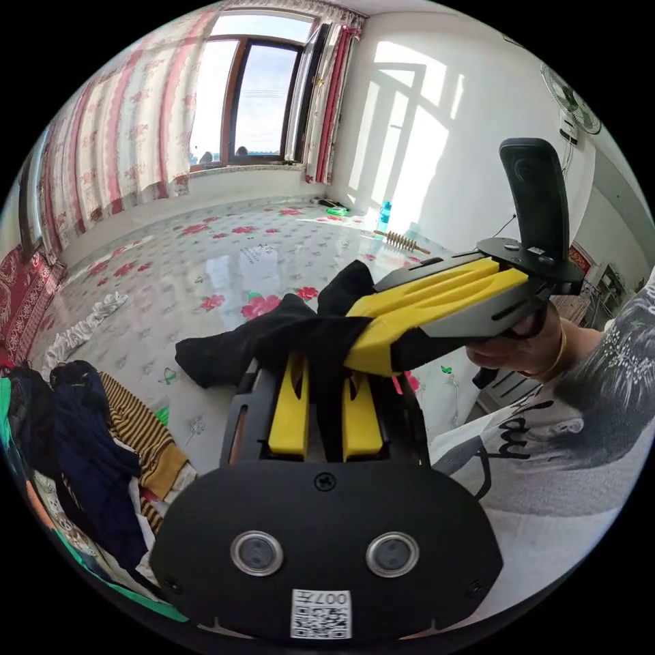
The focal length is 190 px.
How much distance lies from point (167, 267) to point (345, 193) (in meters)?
1.799

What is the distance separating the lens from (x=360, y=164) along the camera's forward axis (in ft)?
4.615

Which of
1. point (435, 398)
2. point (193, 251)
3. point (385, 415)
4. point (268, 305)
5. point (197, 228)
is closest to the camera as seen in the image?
point (385, 415)

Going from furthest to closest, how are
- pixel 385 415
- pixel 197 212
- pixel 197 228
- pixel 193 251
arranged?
1. pixel 197 212
2. pixel 197 228
3. pixel 193 251
4. pixel 385 415

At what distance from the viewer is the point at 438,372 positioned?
516 mm

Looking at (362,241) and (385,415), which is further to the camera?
(362,241)

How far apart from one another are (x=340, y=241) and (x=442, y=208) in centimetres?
85.3

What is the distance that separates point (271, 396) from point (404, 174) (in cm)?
182.7

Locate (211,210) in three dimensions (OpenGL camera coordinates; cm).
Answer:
(-106.4, 110.6, -133.3)

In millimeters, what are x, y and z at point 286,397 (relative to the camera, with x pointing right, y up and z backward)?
(-18, -27, -77)

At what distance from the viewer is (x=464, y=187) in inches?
34.93

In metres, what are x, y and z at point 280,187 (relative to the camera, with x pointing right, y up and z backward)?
(-0.496, 1.471, -1.590)

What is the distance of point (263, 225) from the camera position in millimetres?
1162

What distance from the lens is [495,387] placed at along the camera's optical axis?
1192 mm

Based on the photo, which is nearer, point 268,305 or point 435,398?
point 435,398

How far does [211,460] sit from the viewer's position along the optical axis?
0.928 ft

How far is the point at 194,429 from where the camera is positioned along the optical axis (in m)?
0.316

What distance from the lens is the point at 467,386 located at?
49.5 cm

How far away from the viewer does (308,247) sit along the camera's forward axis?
3.207 ft

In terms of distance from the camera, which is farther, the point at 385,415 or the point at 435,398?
the point at 435,398

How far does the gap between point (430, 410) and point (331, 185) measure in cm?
229.4

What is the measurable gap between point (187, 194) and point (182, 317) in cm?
144.3

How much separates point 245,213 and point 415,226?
1.419 meters
